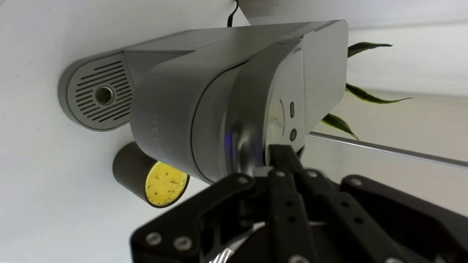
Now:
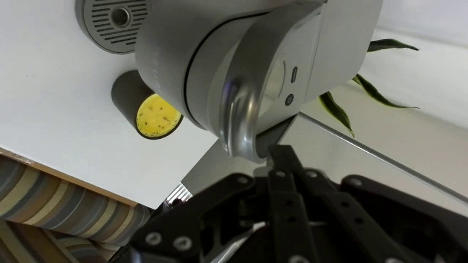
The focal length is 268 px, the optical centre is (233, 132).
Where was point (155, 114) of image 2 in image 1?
[162, 181]
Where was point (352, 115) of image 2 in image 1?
[346, 115]
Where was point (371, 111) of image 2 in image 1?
[363, 107]
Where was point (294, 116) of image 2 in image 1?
[301, 149]
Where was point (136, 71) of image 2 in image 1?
[133, 143]
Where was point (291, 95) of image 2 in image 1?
[294, 130]
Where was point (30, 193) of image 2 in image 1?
out of view
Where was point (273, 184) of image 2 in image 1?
on the gripper
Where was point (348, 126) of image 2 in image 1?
[349, 131]
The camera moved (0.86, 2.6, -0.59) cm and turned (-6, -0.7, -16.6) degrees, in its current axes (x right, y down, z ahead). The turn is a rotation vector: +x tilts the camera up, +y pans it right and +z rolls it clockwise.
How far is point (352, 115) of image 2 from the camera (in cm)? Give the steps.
Same point in image 1: (346, 115)
Lens distortion: small
Corrected for the turn = (346, 115) rotated by (6, 0.7, 16.6) degrees = (355, 121)
Parallax in y = 121 − 115 = 6 px, too small to triangulate
Estimated depth ≈ 109.6 cm
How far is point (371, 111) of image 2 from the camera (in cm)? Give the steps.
Same point in image 1: (363, 107)
Lens distortion: small
Corrected for the turn = (363, 107) rotated by (6, 0.7, 16.6) degrees = (374, 118)
Parallax in y = 118 − 111 = 7 px, too small to triangulate
Estimated depth ≈ 107.0 cm
